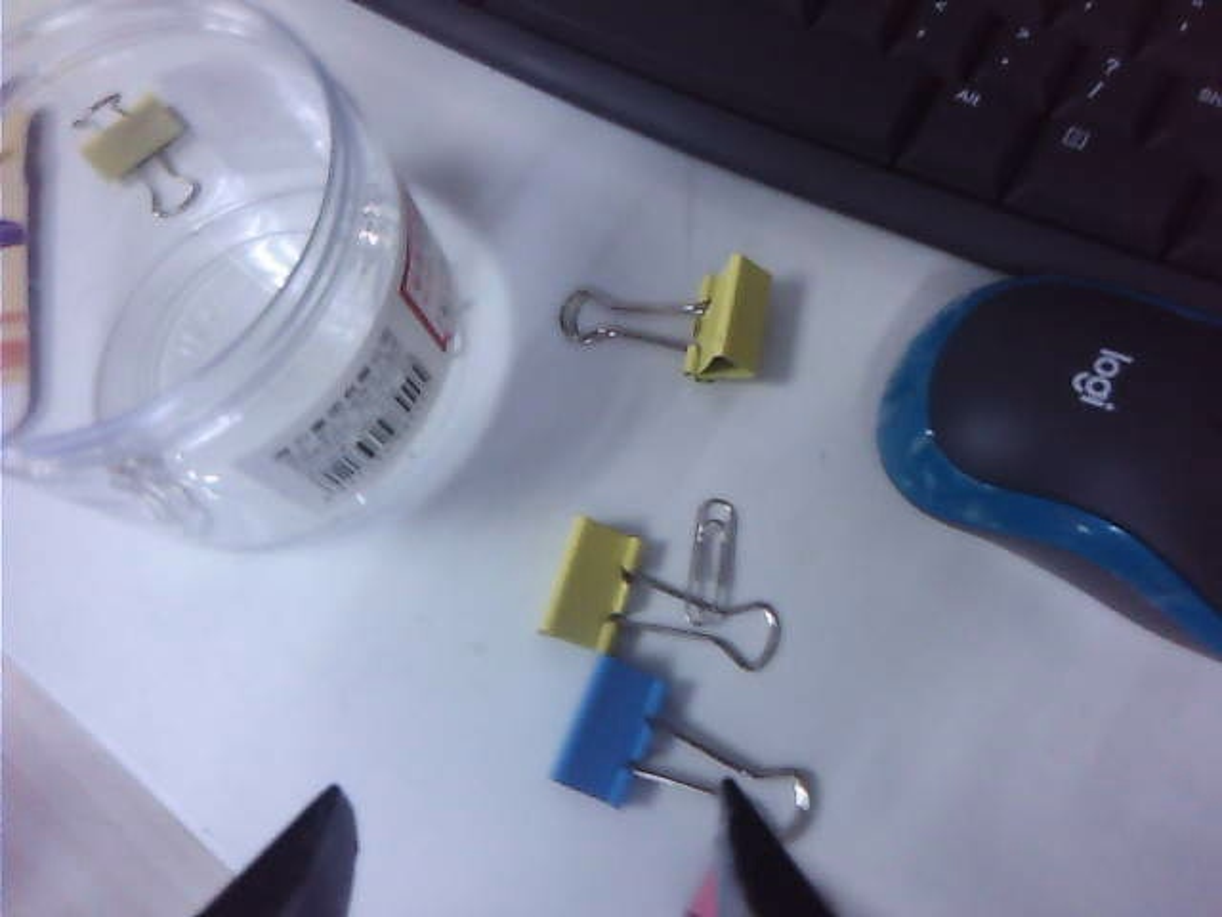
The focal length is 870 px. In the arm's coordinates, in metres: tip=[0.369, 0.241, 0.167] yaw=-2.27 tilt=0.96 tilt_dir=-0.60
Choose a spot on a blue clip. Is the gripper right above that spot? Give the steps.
Blue clip: at (613, 728)
Going straight down, the gripper lands at: (635, 811)
Gap right in the picture ~ -0.003 m
Gap up in the picture ~ 0.014 m
Picture right, in the arm's axes = (cos(yaw), sin(yaw)) = (cos(-2.27), sin(-2.27)) = (-0.644, -0.765)
Picture up, in the arm's axes = (-sin(yaw), cos(yaw)) = (0.765, -0.644)
Move = gap right * picture right + gap up * picture up = -0.003 * (-0.644, -0.765) + 0.014 * (0.765, -0.644) = (0.013, -0.007) m
New position = tip + move = (0.369, 0.241) + (0.013, -0.007) = (0.382, 0.234) m
Distance to move = sqrt(0.013**2 + (-0.007)**2) = 0.015 m
Lined up (within 0.02 m)? 0.015 < 0.02, so yes
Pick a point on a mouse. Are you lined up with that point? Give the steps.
Mouse: at (1070, 459)
Going straight down, the gripper lands at: (635, 811)
Gap right in the picture ~ 0.079 m
Gap up in the picture ~ 0.056 m
Picture right, in the arm's axes = (cos(yaw), sin(yaw)) = (cos(-2.27), sin(-2.27)) = (-0.644, -0.765)
Picture up, in the arm's axes = (-sin(yaw), cos(yaw)) = (0.765, -0.644)
Move = gap right * picture right + gap up * picture up = 0.079 * (-0.644, -0.765) + 0.056 * (0.765, -0.644) = (-0.008, -0.096) m
New position = tip + move = (0.369, 0.241) + (-0.008, -0.096) = (0.361, 0.145) m
Distance to move = sqrt((-0.008)**2 + (-0.096)**2) = 0.096 m
Lined up (within 0.02 m)? 0.096 >= 0.02, so no
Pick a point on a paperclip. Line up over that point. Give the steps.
Paperclip: at (715, 554)
Going straight down, the gripper lands at: (635, 811)
Gap right in the picture ~ 0.017 m
Gap up in the picture ~ 0.051 m
Picture right, in the arm's axes = (cos(yaw), sin(yaw)) = (cos(-2.27), sin(-2.27)) = (-0.644, -0.765)
Picture up, in the arm's axes = (-sin(yaw), cos(yaw)) = (0.765, -0.644)
Move = gap right * picture right + gap up * picture up = 0.017 * (-0.644, -0.765) + 0.051 * (0.765, -0.644) = (0.028, -0.046) m
New position = tip + move = (0.369, 0.241) + (0.028, -0.046) = (0.397, 0.195) m
Distance to move = sqrt(0.028**2 + (-0.046)**2) = 0.054 m
Lined up before moving (within 0.02 m)? 0.054 >= 0.02, so no
